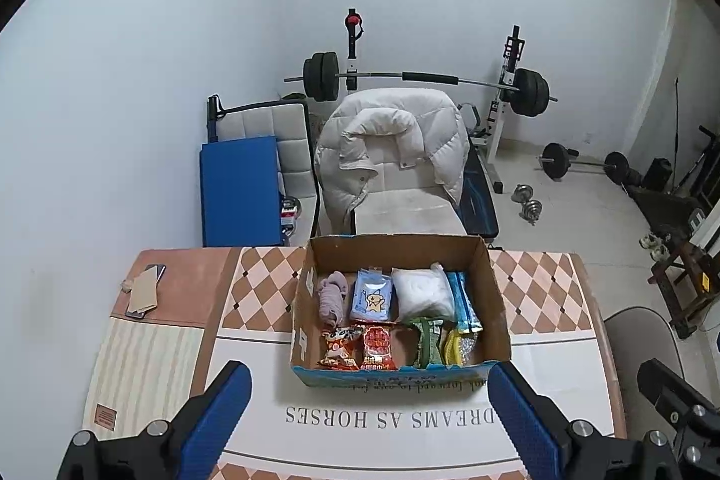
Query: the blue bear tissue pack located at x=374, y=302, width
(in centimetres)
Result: Somewhere near 7.0 cm.
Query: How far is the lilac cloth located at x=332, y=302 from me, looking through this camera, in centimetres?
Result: I'd say 53.1 cm.
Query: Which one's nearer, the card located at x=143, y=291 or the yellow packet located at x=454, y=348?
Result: The yellow packet is closer to the camera.
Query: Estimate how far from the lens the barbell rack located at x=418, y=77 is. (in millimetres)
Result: Roughly 1458 mm.
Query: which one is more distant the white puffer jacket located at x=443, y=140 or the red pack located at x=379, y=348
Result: That's the white puffer jacket.
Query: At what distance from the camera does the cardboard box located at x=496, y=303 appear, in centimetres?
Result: About 47.1 cm from the camera.
